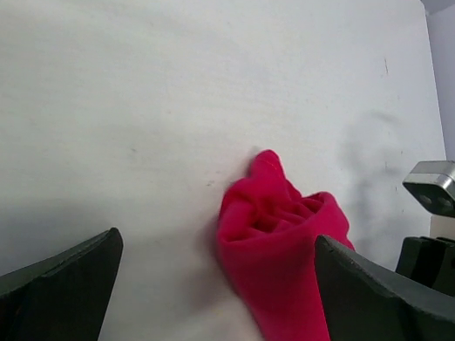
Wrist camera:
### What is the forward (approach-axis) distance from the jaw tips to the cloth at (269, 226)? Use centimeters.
2.7 cm

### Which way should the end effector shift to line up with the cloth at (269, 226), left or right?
right

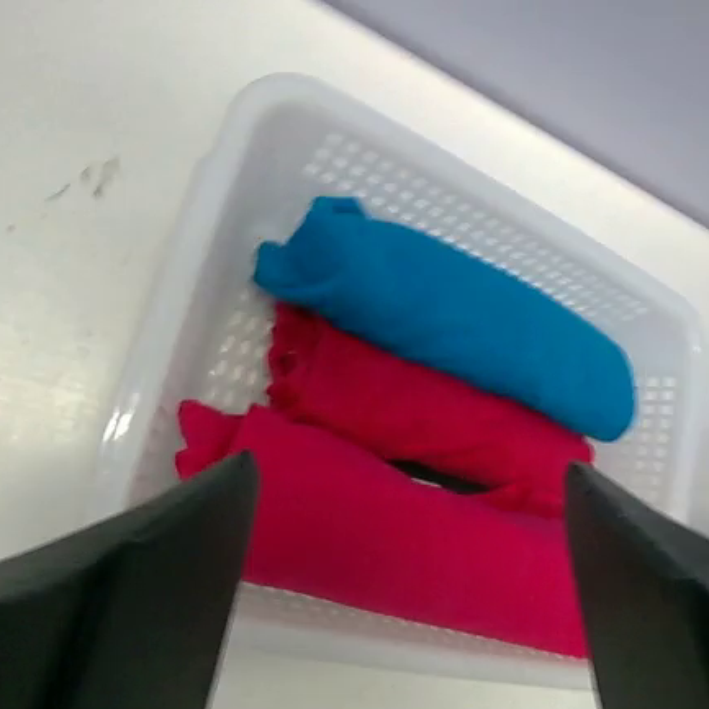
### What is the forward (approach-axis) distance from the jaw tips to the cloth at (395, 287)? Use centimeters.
19.8 cm

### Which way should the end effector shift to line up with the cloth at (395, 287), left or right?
left

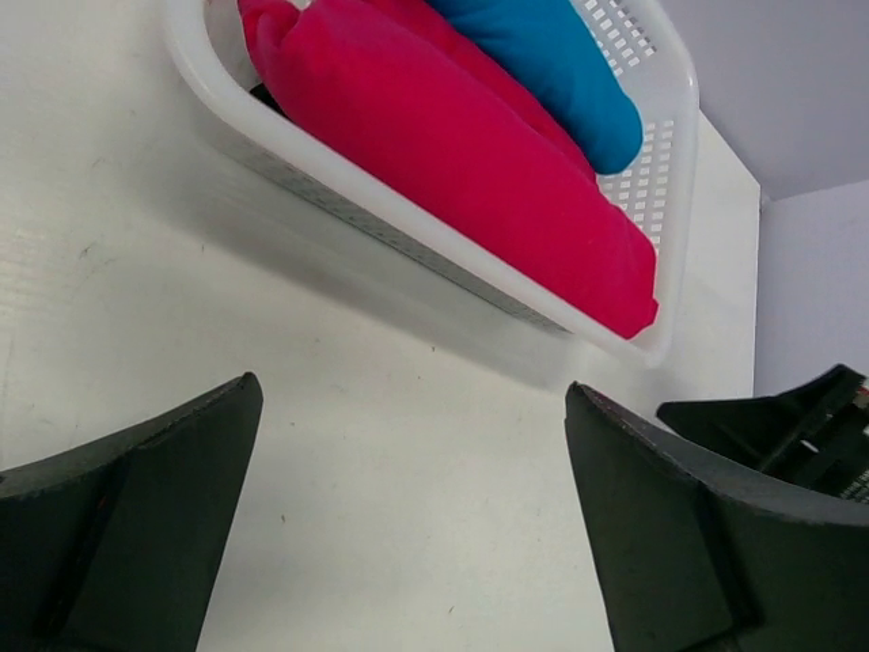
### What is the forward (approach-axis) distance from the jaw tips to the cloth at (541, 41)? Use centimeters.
27.7 cm

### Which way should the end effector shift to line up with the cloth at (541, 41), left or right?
right

